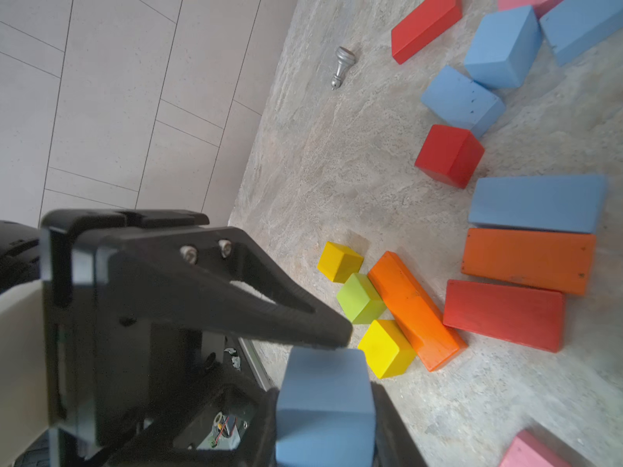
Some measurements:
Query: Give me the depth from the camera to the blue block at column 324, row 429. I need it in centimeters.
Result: Approximately 7.1 centimetres
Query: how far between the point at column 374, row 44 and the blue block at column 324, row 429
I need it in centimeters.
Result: Approximately 36.3 centimetres
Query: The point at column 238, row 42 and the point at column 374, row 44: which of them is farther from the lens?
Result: The point at column 238, row 42
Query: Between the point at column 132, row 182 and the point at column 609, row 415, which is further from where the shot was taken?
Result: The point at column 132, row 182
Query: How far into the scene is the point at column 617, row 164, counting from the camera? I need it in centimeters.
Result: Approximately 13.5 centimetres
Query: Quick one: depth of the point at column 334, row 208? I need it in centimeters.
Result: Approximately 32.1 centimetres
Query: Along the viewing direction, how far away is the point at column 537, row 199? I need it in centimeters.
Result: Approximately 14.7 centimetres
